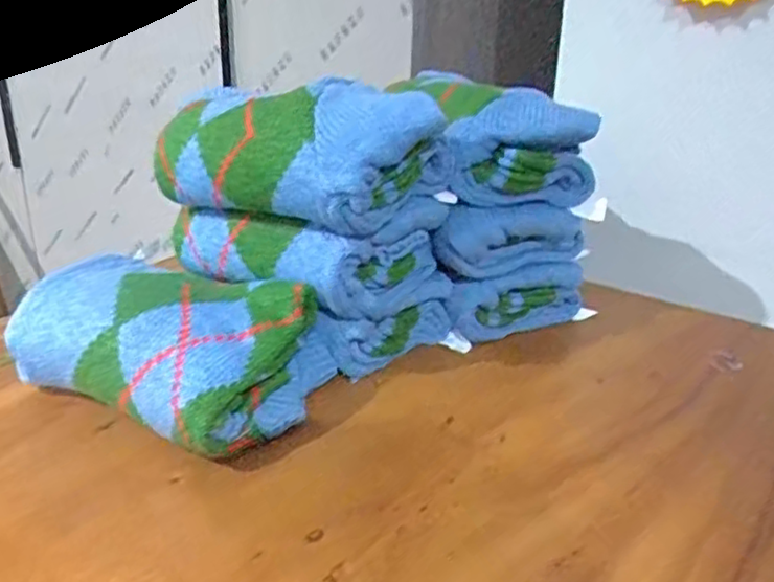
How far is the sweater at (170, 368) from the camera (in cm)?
67.4
